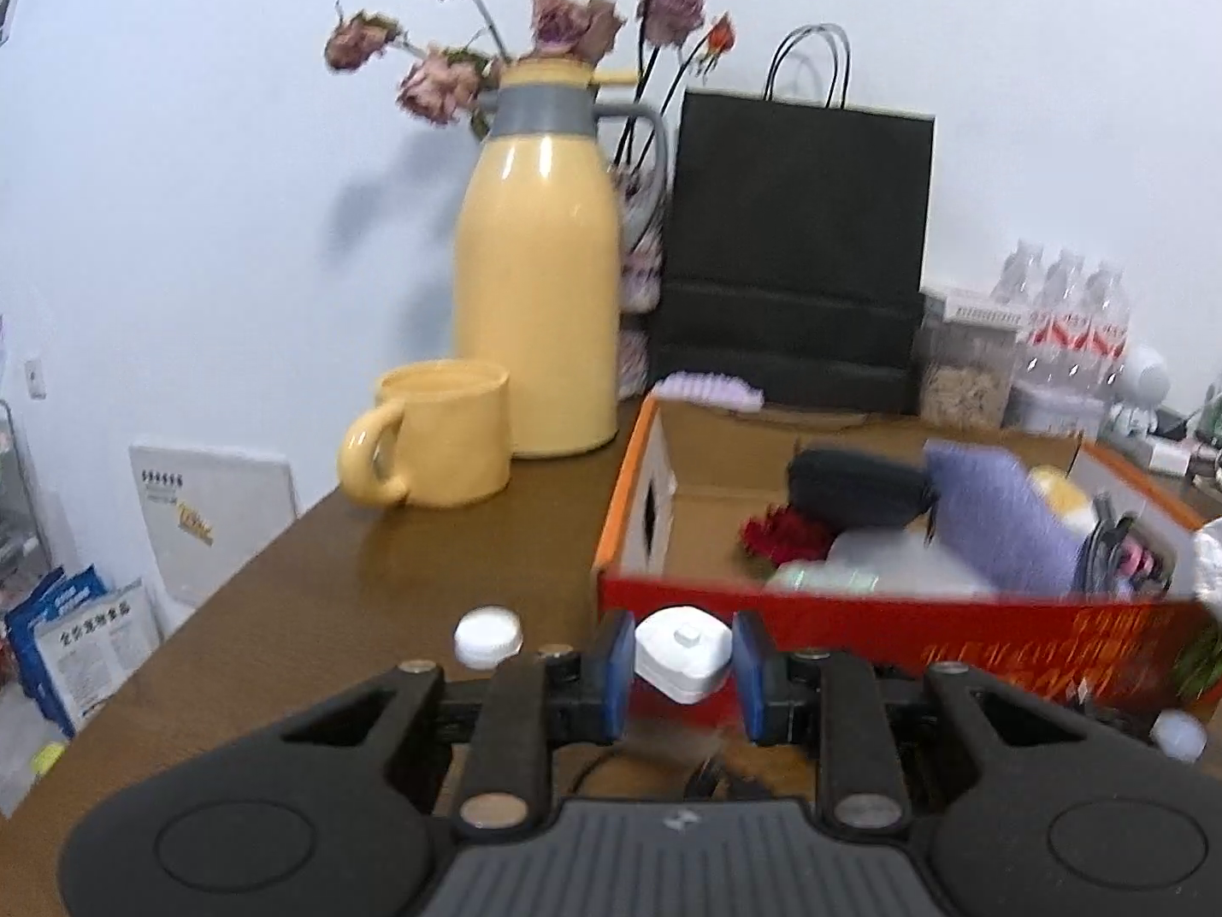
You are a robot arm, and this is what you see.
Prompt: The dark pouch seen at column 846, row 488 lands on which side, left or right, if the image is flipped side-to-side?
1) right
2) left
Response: 2

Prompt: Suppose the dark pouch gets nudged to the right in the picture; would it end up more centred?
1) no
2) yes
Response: 1

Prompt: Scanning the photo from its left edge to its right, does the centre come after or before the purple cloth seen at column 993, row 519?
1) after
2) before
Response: 2

